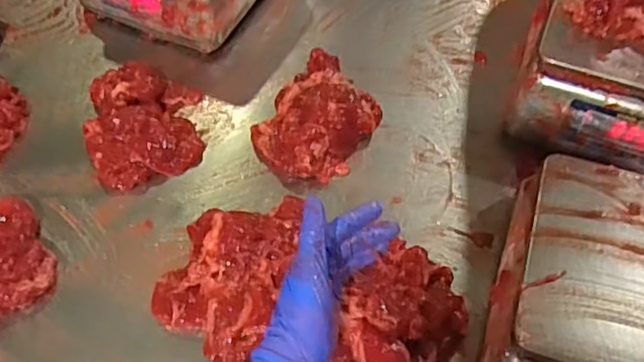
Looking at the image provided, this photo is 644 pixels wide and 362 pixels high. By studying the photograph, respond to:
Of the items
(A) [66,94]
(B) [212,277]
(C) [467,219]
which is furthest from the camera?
(A) [66,94]

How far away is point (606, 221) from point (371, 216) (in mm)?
195

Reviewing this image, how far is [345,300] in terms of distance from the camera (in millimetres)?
517

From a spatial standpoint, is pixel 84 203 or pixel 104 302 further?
pixel 84 203

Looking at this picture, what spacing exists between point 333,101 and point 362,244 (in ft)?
0.666

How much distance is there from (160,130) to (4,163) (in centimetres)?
18.9

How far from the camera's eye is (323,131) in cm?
63.6

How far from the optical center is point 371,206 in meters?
0.503

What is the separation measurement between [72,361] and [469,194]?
1.432ft

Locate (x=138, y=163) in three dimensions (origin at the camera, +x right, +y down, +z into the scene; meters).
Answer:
(-0.204, -0.020, 0.634)

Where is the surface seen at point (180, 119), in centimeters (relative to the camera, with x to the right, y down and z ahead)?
(-16.9, -7.3, 67.8)

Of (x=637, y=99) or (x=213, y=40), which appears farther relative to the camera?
(x=213, y=40)

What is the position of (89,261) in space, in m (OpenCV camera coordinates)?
(-0.243, 0.084, 0.593)

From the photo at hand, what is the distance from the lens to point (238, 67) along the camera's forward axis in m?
0.753

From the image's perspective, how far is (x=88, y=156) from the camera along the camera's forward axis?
0.666 m

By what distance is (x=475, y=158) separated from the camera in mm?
656

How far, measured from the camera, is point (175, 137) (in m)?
0.664

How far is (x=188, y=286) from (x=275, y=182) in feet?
0.517

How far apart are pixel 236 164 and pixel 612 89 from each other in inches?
16.09

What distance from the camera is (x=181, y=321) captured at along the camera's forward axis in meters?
0.547

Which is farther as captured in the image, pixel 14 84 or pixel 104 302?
pixel 14 84

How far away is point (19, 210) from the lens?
61.4 cm

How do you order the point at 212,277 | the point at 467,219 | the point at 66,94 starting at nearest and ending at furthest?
the point at 212,277
the point at 467,219
the point at 66,94
